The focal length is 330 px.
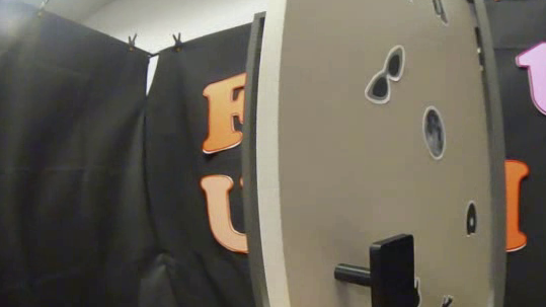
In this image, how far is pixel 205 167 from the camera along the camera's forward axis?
1.193 meters

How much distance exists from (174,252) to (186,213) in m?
0.182

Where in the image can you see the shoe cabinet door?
(361, 143)

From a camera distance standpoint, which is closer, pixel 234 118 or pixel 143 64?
pixel 234 118

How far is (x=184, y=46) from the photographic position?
140.4cm

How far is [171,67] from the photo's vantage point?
1.401 meters

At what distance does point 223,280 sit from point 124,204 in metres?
0.509

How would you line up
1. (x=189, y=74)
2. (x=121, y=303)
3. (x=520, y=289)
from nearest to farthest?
(x=520, y=289)
(x=121, y=303)
(x=189, y=74)

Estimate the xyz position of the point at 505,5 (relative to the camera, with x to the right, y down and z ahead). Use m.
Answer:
(0.726, -0.628, 0.832)

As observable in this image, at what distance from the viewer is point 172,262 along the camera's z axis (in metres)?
1.196

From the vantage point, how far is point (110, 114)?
1.256 metres

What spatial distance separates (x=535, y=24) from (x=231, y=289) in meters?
1.481

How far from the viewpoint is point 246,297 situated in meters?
1.051

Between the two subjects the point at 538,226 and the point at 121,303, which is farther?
the point at 121,303

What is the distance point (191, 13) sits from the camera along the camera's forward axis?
5.007ft

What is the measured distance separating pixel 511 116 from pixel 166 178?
48.44 inches

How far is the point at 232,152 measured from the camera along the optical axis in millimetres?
1137

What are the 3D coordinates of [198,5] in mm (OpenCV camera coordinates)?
(-450, -853, 1535)
